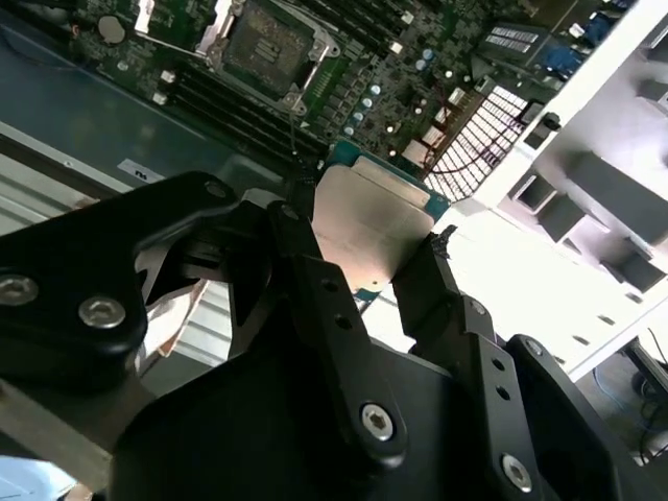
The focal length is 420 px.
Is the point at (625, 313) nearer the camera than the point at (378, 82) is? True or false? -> false
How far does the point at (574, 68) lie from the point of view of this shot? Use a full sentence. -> From the lens, the point at (574, 68) is about 227 millimetres away.
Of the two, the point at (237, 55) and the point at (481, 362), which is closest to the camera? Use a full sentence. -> Weighing the point at (237, 55) against the point at (481, 362) for camera distance, the nearer is the point at (481, 362).
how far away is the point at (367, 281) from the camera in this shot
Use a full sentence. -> From the viewpoint of this photo, the point at (367, 281) is 155 millimetres away.
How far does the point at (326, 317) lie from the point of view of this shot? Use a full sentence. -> The photo places the point at (326, 317) at a depth of 76 millimetres.
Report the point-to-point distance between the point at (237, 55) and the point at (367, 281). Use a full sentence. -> The direct distance between the point at (237, 55) and the point at (367, 281) works out to 266 millimetres.
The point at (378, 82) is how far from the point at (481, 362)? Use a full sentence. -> The direct distance between the point at (481, 362) and the point at (378, 82) works out to 306 millimetres.
